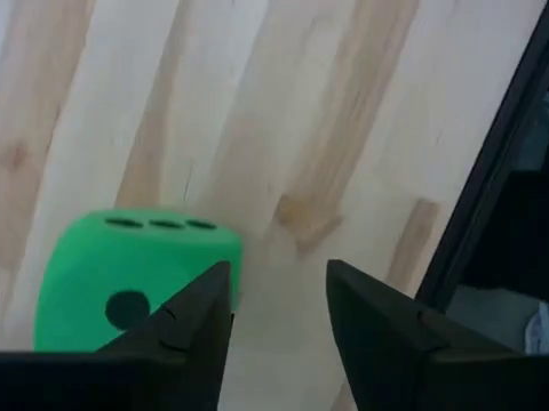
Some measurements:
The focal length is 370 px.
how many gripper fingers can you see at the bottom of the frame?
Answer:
Two gripper fingers are visible.
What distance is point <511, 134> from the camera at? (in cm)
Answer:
around 21.9 cm
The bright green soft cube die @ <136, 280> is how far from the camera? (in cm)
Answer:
around 14.2 cm
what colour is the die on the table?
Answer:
The die is bright green.
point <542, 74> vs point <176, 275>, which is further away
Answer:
point <542, 74>
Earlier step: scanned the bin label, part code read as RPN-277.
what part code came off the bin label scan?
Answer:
RPN-277
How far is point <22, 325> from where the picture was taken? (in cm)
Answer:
around 22.3 cm
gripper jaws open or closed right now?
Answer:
The jaws are open, with a gap between them.
